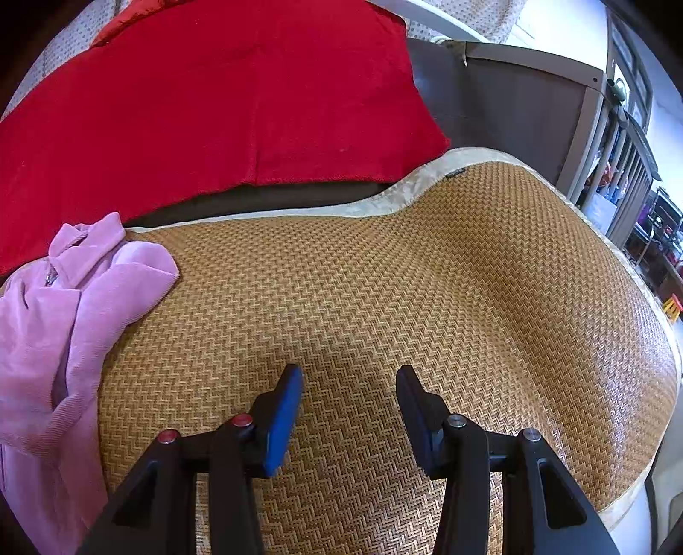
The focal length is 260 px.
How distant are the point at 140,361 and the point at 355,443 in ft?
0.55

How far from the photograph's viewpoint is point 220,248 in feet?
0.85

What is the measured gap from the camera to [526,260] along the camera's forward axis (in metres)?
0.24

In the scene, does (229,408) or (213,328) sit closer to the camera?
(229,408)

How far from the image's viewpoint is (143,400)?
13.3cm

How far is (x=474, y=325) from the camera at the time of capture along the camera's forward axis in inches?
9.21

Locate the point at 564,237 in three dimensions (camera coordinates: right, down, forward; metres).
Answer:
(0.264, -0.074, 0.227)

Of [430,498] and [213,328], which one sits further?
[213,328]

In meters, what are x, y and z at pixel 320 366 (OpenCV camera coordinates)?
(-0.016, 0.046, 0.177)

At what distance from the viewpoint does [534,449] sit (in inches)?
2.13

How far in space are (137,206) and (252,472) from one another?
0.42 m

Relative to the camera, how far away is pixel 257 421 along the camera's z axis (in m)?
0.07

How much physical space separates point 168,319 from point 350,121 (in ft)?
1.25

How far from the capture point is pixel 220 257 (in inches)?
9.78

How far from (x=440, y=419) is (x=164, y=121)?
1.590 feet

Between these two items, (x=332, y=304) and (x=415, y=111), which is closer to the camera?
(x=332, y=304)

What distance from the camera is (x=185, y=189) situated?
30.5 centimetres

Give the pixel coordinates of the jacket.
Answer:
[63,306]
